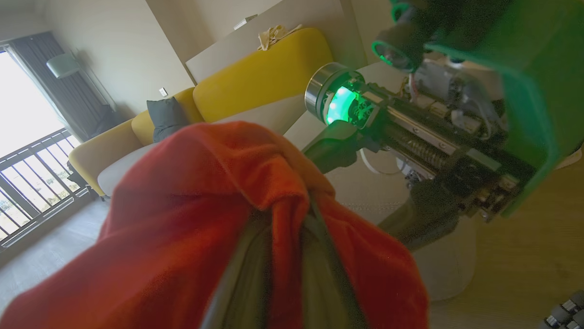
Distance of point (92,167) from the lens in centimetres? Judging by eye, point (92,167) is 222 cm from the camera.
how far away is point (552,251) from the camera in this shot
(in centimetres) From the viewpoint of this photo, point (552,251) is 50 cm away.
Point (237,8) is how far from the camera in centimetres? Seen from the camera, point (237,8) lies at a depth of 175 cm.
Would point (141,87) be more than 600 cm from the camera in this shot? True or false? False
Estimate how far point (36,114) lies from point (552,251) in the physical scene. (in centimetres) The estimated distance from point (36,114) to point (552,251) is 409 cm.
